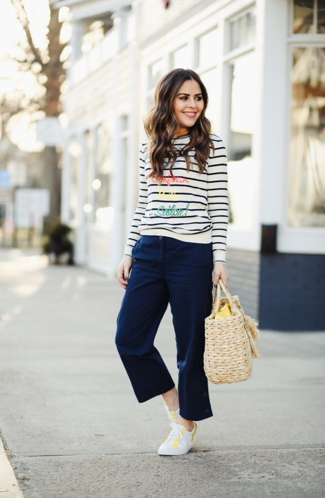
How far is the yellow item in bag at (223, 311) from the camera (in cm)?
331.1
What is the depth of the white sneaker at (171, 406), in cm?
353.3
